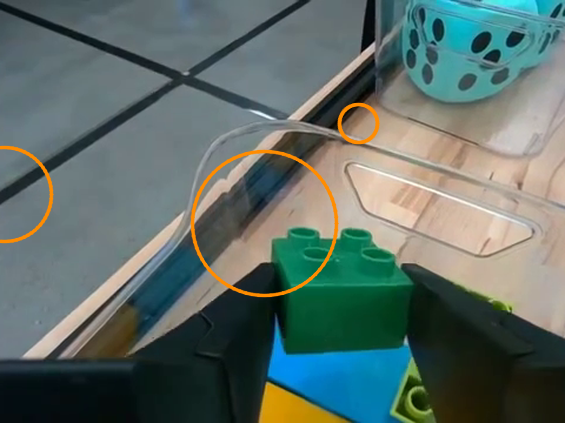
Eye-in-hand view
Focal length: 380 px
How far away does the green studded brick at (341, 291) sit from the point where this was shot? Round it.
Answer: In this image, the depth of the green studded brick at (341, 291) is roughly 9 centimetres.
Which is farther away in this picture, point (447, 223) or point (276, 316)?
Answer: Out of point (447, 223) and point (276, 316), the one further from the camera is point (447, 223).
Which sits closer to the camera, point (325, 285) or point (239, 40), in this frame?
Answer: Of point (325, 285) and point (239, 40), the camera is closer to point (325, 285).
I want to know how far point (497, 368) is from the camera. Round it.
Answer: In camera coordinates, point (497, 368) has a depth of 6 centimetres.
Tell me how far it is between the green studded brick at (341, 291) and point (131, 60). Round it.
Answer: The green studded brick at (341, 291) and point (131, 60) sit about 250 centimetres from each other.
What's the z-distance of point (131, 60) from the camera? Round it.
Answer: Point (131, 60) appears at a camera distance of 225 centimetres.
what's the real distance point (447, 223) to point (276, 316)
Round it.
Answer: Measured in 3D, the distance from point (447, 223) to point (276, 316) is 19 centimetres.
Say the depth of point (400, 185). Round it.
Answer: Point (400, 185) appears at a camera distance of 28 centimetres.
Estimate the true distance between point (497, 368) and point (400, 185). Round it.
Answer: Measured in 3D, the distance from point (497, 368) to point (400, 185) is 23 centimetres.
